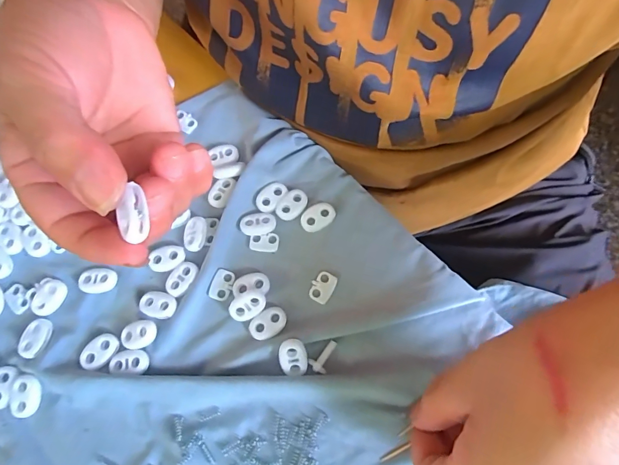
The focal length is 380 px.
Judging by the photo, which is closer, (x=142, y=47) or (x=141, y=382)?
(x=142, y=47)

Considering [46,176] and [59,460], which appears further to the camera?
[59,460]

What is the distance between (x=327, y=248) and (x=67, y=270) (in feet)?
0.54

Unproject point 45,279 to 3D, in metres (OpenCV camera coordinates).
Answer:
(-0.162, 0.029, 0.231)

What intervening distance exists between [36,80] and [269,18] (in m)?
0.11

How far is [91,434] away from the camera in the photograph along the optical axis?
20.8 cm

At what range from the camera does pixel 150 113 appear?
185mm

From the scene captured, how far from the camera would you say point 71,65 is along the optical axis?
142 mm

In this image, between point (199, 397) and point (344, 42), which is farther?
point (199, 397)

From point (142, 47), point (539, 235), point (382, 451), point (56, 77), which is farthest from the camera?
point (539, 235)

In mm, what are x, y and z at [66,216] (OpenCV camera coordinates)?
(-95, -6, 147)

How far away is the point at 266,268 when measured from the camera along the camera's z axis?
0.762 ft

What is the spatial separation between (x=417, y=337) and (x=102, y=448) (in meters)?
0.18

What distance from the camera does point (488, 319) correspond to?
0.714ft

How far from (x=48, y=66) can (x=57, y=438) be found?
0.630ft

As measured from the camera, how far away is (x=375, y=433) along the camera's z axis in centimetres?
20.2

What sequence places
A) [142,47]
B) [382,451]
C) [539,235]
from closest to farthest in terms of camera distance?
[142,47] < [382,451] < [539,235]

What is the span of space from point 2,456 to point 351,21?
0.29m

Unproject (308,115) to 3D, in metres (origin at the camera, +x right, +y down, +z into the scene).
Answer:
(-0.001, -0.072, 0.232)

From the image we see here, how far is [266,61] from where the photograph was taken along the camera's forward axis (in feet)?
0.72

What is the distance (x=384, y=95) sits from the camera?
191 mm

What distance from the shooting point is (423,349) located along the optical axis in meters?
0.21

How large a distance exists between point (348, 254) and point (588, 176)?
0.790ft
